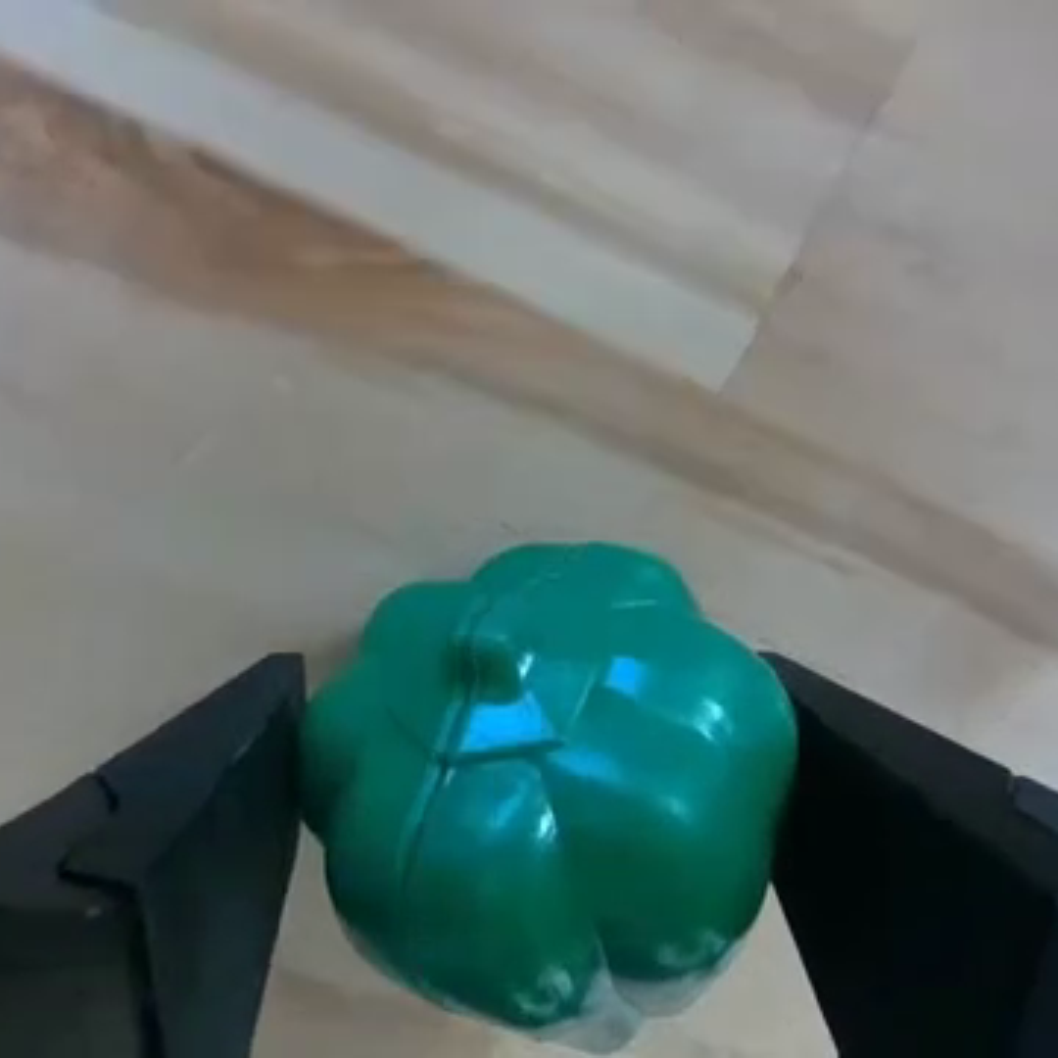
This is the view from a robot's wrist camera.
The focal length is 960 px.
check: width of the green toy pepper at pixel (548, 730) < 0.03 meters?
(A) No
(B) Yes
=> (A) No
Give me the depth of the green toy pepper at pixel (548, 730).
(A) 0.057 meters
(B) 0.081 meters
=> (B) 0.081 meters
